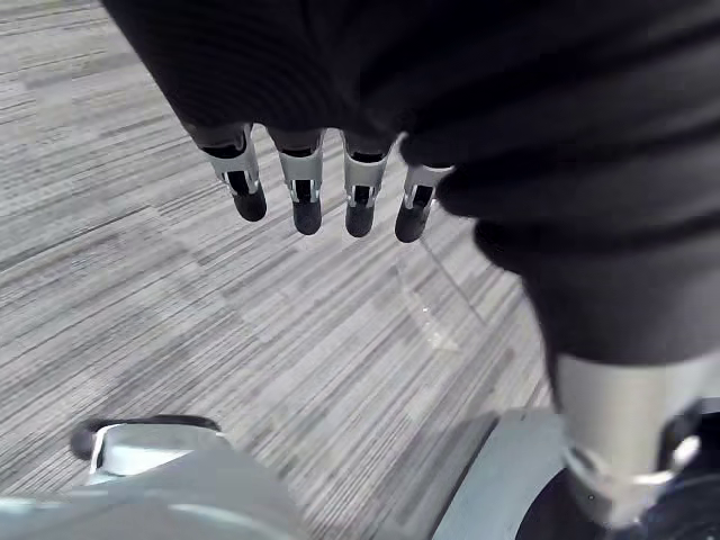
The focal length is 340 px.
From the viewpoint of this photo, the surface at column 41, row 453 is 42.4 cm away.
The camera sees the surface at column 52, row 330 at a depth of 46.7 cm.
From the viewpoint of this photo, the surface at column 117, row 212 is 54.9 cm away.
